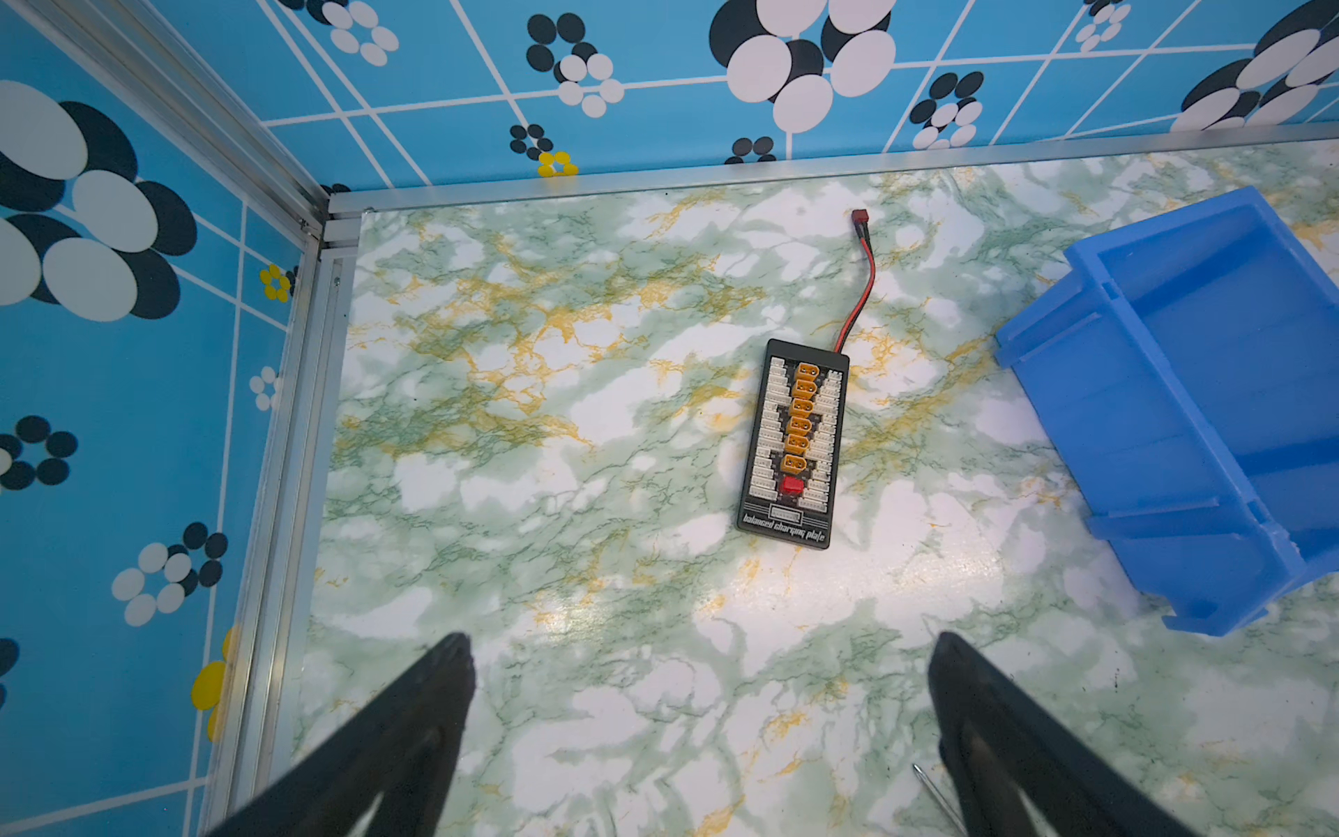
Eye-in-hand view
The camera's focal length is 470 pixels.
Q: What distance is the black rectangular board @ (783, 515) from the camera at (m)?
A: 0.336
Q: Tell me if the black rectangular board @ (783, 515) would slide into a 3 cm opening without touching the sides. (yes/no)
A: No.
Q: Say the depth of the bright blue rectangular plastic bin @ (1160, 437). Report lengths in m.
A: 0.293
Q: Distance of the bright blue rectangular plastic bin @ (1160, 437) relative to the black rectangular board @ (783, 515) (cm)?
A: 23.7
